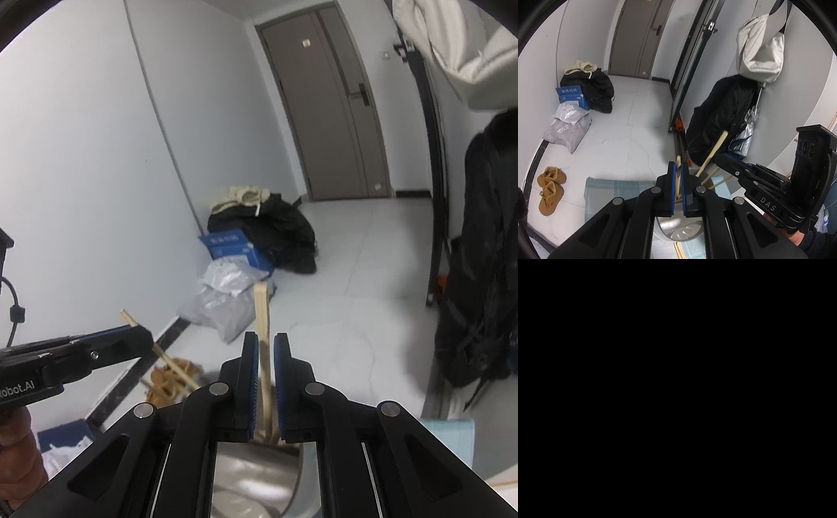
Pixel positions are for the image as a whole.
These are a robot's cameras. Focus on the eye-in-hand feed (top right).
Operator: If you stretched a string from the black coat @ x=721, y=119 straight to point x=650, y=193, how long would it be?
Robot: ~39.1 centimeters
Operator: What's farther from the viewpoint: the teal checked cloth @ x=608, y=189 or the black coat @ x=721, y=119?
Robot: the black coat
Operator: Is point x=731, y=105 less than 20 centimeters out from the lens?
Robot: no
